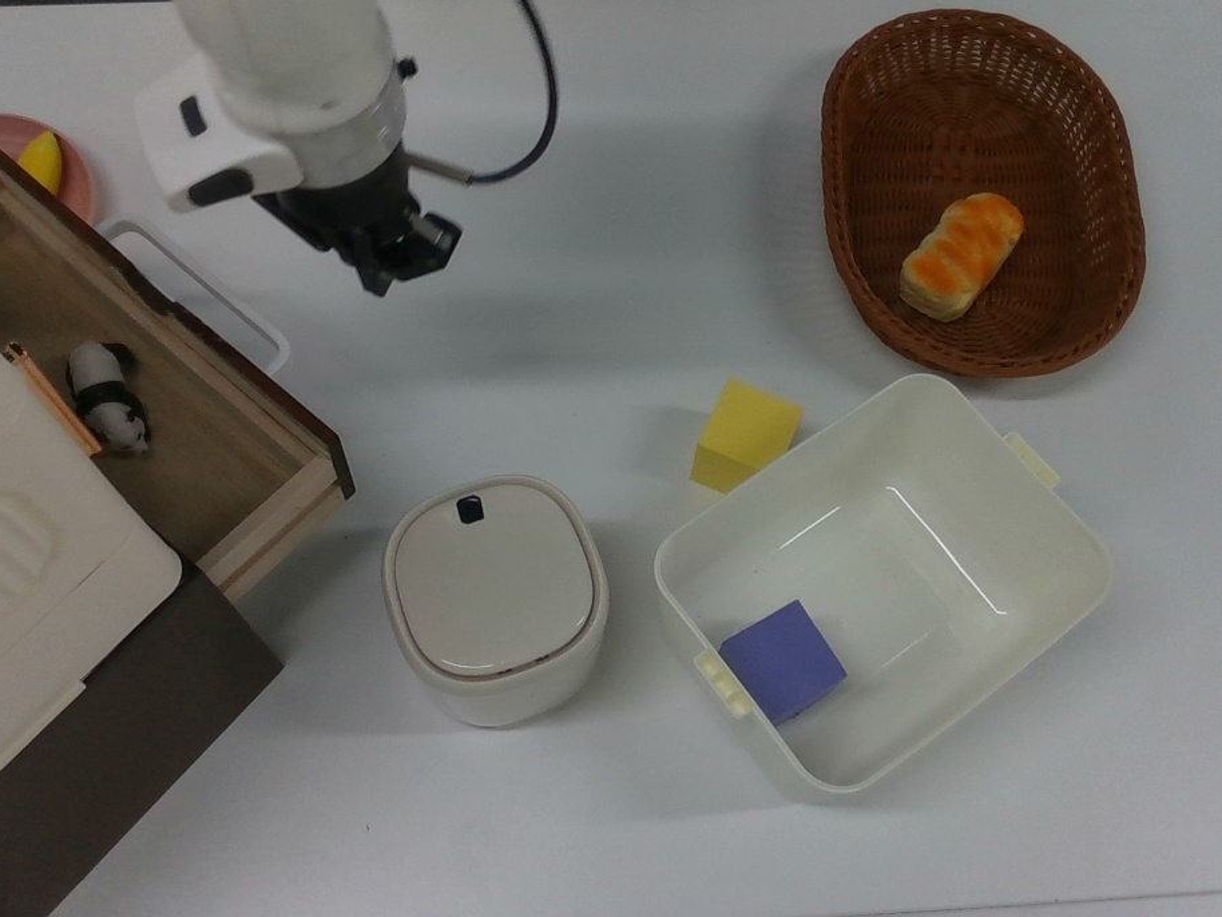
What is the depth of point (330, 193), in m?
0.612
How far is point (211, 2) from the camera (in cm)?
46.9
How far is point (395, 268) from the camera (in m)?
0.725
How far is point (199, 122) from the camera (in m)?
0.570
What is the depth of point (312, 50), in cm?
49.9
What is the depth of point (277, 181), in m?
0.583
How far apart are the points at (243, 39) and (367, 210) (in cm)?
15.7
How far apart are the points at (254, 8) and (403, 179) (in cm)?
18.3
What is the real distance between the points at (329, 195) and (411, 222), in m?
0.073
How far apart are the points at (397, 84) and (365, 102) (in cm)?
3.5
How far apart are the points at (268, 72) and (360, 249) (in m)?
0.204
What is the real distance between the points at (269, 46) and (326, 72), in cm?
3.3
